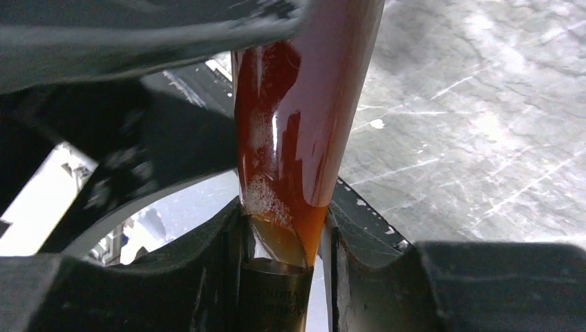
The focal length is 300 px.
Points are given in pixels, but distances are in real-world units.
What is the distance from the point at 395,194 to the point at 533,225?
107 millimetres

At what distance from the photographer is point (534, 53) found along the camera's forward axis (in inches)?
7.34

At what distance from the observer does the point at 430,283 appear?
0.041 metres

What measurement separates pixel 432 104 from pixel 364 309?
8.01 inches

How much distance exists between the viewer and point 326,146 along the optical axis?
0.376 feet

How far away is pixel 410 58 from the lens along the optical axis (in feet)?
0.741

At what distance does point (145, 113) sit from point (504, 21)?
22.2 cm

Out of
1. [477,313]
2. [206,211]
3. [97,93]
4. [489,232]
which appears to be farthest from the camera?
[206,211]

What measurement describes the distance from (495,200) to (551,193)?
36mm

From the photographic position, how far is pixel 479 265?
0.033 meters

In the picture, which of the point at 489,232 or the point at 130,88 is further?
the point at 489,232

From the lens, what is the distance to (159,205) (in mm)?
586

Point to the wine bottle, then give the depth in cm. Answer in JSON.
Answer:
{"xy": [296, 137], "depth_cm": 11.0}

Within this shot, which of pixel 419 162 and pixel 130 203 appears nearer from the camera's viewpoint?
pixel 130 203

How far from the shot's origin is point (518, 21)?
184 mm

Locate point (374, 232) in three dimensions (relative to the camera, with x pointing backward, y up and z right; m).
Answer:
(-0.320, -0.073, 0.081)

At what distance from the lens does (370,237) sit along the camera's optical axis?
9.1 cm

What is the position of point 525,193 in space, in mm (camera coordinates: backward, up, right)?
(-224, -22, 172)
